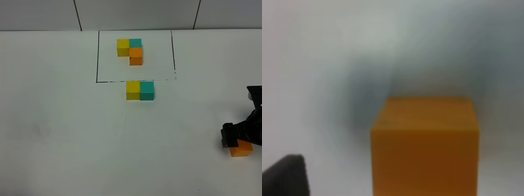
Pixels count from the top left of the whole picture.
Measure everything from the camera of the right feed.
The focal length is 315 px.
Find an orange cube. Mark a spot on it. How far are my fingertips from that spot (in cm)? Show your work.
Where the fingertips would meet: at (425, 168), depth ≈ 12.0 cm
Orange cube: at (424, 154), depth ≈ 11.5 cm
Forward = object depth - fingertip depth = 11.5 - 12.0 = -0.5 cm
Right of the fingertips ≈ 0.0 cm
Down from the fingertips ≈ -0.7 cm
Straight-line distance = sqrt(forward^2 + right^2 + down^2) = sqrt((-0.5)^2 + 0.0^2 + (-0.7)^2) = 0.9 cm
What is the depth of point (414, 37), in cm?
14.3
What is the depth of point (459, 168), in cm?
11.5
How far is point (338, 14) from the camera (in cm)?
14.4
